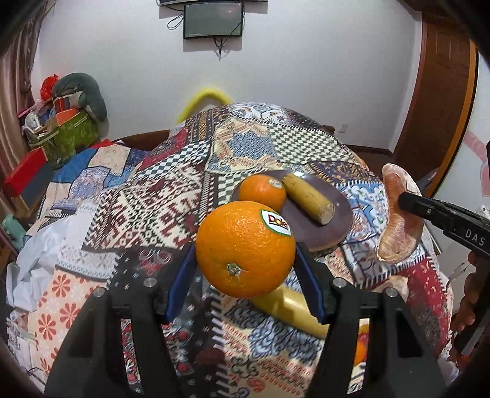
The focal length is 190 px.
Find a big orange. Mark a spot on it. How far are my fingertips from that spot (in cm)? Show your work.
Where the fingertips would meet: at (245, 246), depth ≈ 13.1 cm
Big orange: at (245, 249), depth ≈ 8.9 cm
Ahead = object depth − fingertip depth = 8.9 − 13.1 = -4.2 cm
Right of the fingertips ≈ 0.0 cm
Down from the fingertips ≈ -0.9 cm
Total distance = √(ahead² + right² + down²) = √((-4.2)² + 0.0² + (-0.9)²) = 4.3 cm
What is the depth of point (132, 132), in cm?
131.6
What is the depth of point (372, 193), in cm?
33.4
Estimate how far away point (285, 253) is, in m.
0.094
